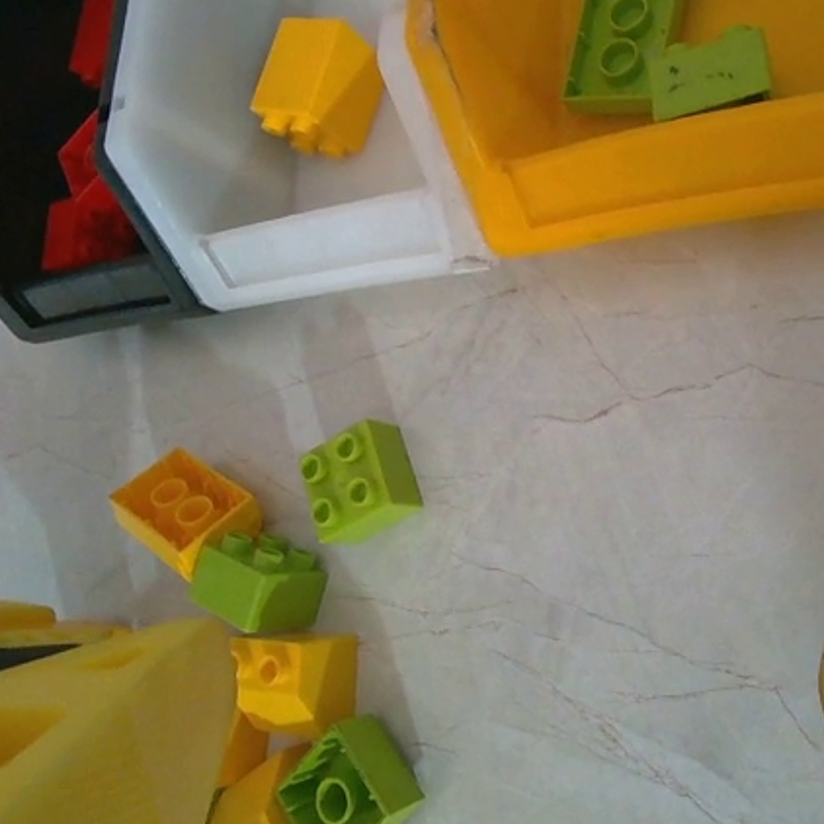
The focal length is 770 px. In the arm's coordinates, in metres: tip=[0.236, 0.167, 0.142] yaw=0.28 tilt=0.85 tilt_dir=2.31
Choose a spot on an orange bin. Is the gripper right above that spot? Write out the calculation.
Orange bin: at (717, 190)
Going straight down, the gripper lands at: (744, 615)
Error right in the image ~ 0.010 m, after correcting for the viewing angle (in raw pixels, the point is left of the landing spot)
Error up in the image ~ 0.105 m
Image right, in the arm's axes = (cos(yaw), sin(yaw)) = (cos(0.28), sin(0.28)) = (0.961, 0.276)
Image up, in the arm's axes = (-sin(yaw), cos(yaw)) = (-0.276, 0.961)
Move = error right * image right + error up * image up = 0.010 * (0.961, 0.276) + 0.105 * (-0.276, 0.961) = (-0.019, 0.104) m
New position = tip + move = (0.236, 0.167) + (-0.019, 0.104) = (0.217, 0.271) m
Distance to move = sqrt((-0.019)**2 + 0.104**2) = 0.106 m
Lined up (within 0.02 m)? 0.106 >= 0.02, so no
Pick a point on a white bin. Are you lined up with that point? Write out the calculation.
White bin: at (211, 12)
Going straight down, the gripper lands at: (744, 615)
Error right in the image ~ -0.164 m
Error up in the image ~ 0.215 m
Image right, in the arm's axes = (cos(yaw), sin(yaw)) = (cos(0.28), sin(0.28)) = (0.961, 0.276)
Image up, in the arm's axes = (-sin(yaw), cos(yaw)) = (-0.276, 0.961)
Move = error right * image right + error up * image up = -0.164 * (0.961, 0.276) + 0.215 * (-0.276, 0.961) = (-0.217, 0.161) m
New position = tip + move = (0.236, 0.167) + (-0.217, 0.161) = (0.019, 0.328) m
Distance to move = sqrt((-0.217)**2 + 0.161**2) = 0.270 m
Lined up (within 0.02 m)? 0.270 >= 0.02, so no
